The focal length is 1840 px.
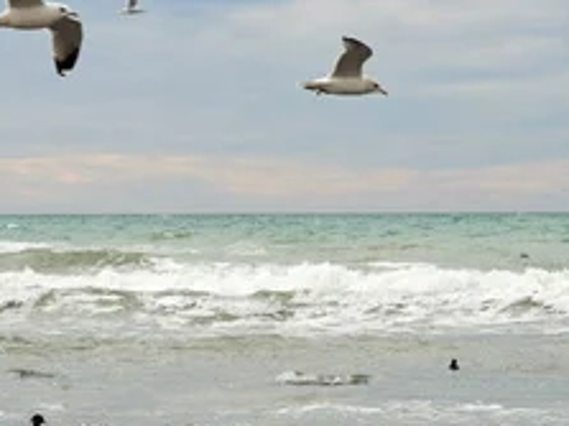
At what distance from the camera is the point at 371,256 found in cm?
5381

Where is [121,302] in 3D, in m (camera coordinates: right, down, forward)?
(-3.60, 1.97, 40.82)

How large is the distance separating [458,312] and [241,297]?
593cm

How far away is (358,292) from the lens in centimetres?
4231

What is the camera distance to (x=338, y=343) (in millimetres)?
32130

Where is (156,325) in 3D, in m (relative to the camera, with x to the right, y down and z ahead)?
(-2.51, 2.21, 36.39)

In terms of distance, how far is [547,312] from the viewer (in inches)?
1463

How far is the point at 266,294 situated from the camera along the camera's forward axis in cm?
4184

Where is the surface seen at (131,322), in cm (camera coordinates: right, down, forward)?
(-308, 221, 3717)

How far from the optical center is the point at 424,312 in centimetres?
3845

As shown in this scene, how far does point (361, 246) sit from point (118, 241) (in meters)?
17.8

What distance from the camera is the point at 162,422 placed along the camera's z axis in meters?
22.1

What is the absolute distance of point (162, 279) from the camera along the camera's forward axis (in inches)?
1866

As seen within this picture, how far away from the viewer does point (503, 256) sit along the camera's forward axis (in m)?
54.5

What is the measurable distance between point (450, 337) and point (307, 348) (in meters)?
2.81

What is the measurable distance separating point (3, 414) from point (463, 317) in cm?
1599
